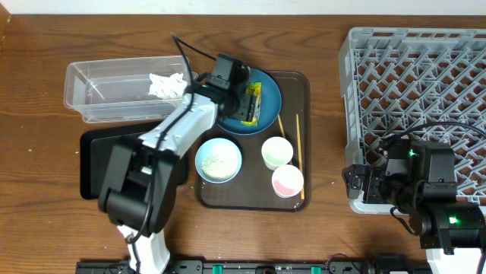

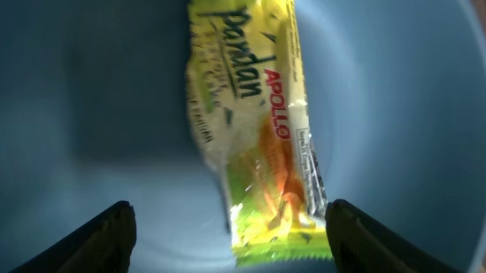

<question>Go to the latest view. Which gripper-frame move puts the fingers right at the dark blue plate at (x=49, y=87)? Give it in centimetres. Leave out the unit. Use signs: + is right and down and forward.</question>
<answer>(-7.1, -3.2, 3.6)</answer>
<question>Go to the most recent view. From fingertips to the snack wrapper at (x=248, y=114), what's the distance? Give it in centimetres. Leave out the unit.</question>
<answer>4.3</answer>
